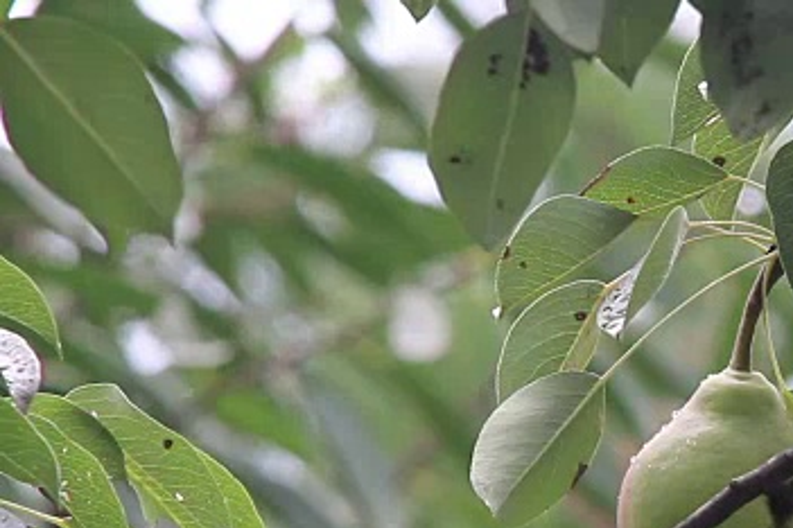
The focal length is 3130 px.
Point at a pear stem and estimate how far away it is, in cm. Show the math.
Pixel: (753, 317)
Endpoints: (735, 371), (776, 253)
Apparent size = √((776 − 735)² + (371 − 253)²) = 125 px
Real size ≈ 4.3 cm
Distance = focal length × real size / apparent size = 3130 × 4.3 / 125 = 107.7 cm
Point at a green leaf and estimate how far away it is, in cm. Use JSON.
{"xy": [197, 506], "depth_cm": 105.7}
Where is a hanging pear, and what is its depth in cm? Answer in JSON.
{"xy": [706, 468], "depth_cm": 101.6}
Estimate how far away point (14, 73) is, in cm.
78.7
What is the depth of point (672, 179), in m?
1.03
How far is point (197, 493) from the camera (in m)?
1.06
